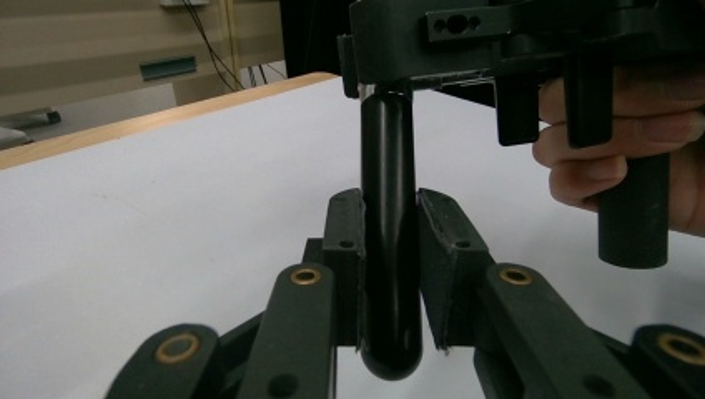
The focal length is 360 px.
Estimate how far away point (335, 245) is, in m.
0.074
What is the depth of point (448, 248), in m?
0.073
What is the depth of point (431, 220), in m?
0.082
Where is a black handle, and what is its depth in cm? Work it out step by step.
Location: (632, 203)
Edges: (631, 266), (634, 160)
Size in the image = sqrt((634 - 631)^2 + (266 - 160)^2) = 106 px
Actual size ≈ 4.7 cm
Depth = focal length * actual size / size in the image = 360 * 4.7 / 106 = 16.0 cm
